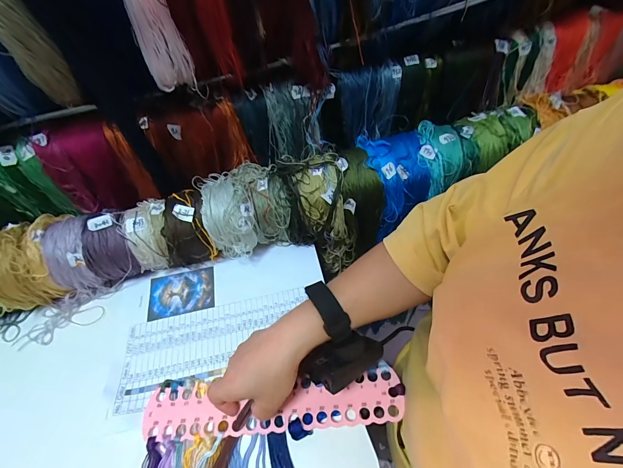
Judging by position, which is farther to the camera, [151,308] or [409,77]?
[409,77]

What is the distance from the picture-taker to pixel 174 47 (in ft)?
1.341

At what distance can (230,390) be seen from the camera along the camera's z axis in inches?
12.11

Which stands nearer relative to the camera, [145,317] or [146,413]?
[146,413]

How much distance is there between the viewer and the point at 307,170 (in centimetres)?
45.3

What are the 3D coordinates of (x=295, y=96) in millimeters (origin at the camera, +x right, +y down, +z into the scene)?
(-28, -230, 522)

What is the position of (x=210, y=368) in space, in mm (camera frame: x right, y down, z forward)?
(-128, 170, 393)

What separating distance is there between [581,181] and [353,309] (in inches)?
8.13

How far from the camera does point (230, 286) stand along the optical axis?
0.461 m

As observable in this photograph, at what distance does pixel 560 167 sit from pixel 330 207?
11.23 inches

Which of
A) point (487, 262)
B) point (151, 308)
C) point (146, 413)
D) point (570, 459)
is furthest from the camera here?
point (151, 308)

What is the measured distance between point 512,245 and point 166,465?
1.306 feet

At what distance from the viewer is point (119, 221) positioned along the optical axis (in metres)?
0.426

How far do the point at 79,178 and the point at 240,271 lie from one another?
1.061ft

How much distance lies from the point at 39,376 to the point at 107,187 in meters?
0.307

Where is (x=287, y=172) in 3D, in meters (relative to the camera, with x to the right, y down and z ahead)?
(-0.036, -0.089, 0.453)

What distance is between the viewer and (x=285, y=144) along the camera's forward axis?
0.575 metres

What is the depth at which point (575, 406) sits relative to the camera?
0.543 ft

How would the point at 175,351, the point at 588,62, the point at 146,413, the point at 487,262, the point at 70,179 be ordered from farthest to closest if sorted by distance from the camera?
the point at 588,62, the point at 70,179, the point at 175,351, the point at 146,413, the point at 487,262

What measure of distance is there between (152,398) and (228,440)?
106mm

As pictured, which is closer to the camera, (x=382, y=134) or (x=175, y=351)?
(x=175, y=351)

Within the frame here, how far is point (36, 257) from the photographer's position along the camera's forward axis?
404 mm

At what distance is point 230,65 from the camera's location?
451 millimetres
